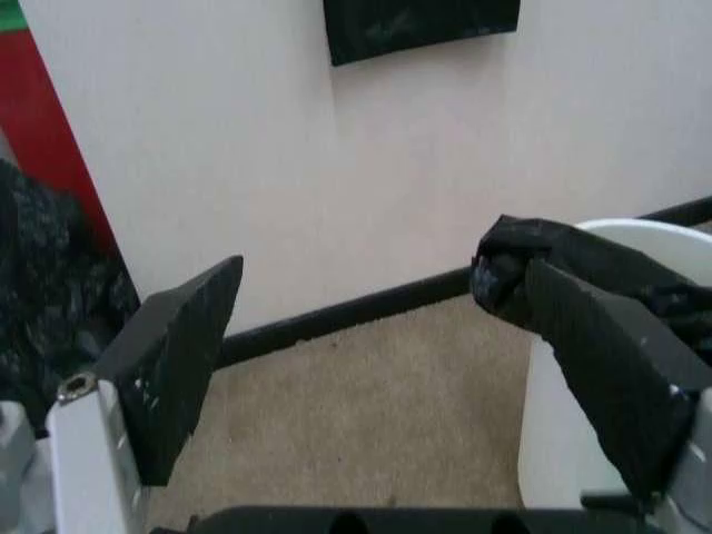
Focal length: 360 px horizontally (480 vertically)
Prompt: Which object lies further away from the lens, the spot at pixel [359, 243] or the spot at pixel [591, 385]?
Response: The spot at pixel [359, 243]

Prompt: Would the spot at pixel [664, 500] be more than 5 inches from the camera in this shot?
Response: No

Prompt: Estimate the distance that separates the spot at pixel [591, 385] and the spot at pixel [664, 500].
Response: ~0.9 inches

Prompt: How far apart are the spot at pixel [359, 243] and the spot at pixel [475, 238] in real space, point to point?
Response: ~10.2 inches

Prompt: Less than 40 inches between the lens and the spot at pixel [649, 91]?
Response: Yes

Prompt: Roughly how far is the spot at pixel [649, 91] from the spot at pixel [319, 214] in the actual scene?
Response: ~26.9 inches

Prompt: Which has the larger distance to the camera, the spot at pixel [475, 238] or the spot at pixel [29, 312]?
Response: The spot at pixel [475, 238]

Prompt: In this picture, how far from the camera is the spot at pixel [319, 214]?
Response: ~26.3 inches

